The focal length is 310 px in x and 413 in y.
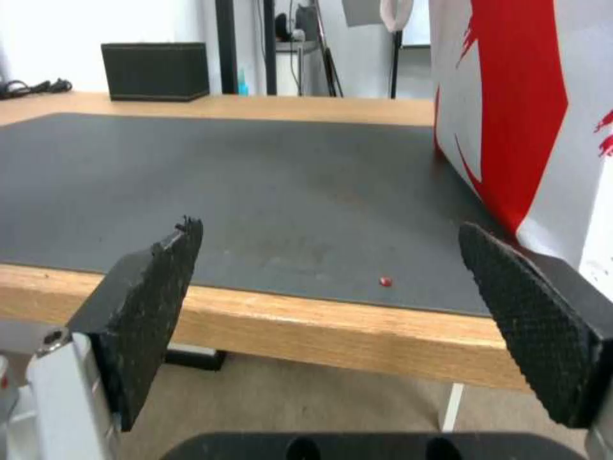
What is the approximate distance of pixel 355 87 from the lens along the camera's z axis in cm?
297.0

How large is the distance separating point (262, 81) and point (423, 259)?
60.14 inches

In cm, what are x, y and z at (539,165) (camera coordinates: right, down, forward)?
(14.1, -2.9, 18.8)

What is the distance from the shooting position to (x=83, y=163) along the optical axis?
1.293 ft

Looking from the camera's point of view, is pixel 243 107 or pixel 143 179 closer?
pixel 143 179

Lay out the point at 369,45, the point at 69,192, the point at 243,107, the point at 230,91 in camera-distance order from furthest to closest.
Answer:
the point at 369,45, the point at 230,91, the point at 243,107, the point at 69,192

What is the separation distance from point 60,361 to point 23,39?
1.169m

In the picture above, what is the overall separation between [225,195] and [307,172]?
0.100 metres

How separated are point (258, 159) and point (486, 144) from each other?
0.263 metres

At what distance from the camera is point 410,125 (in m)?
0.534

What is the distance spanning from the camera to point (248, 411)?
103.8cm

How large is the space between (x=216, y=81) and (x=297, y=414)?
0.892 m

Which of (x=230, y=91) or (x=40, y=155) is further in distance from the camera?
(x=230, y=91)

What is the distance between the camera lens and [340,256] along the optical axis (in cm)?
24.2

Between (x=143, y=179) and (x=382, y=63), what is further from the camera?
(x=382, y=63)

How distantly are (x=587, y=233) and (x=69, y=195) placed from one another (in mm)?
431

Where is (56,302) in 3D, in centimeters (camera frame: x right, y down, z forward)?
(-18.2, 4.1, 22.2)

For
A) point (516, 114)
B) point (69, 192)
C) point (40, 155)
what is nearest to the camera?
point (516, 114)

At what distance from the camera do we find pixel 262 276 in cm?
22.3

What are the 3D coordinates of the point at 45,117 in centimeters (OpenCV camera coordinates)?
(-50.6, -15.8, 59.2)

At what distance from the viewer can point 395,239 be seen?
260 millimetres

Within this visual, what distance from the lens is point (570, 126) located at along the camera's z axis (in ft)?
0.547

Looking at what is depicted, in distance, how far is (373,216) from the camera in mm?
288
